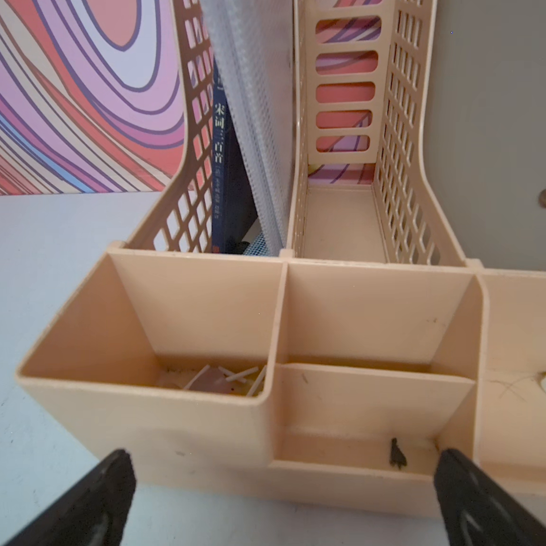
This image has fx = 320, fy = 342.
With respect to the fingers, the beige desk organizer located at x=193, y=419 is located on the left.
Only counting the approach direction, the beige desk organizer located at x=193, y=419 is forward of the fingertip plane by 14 mm.
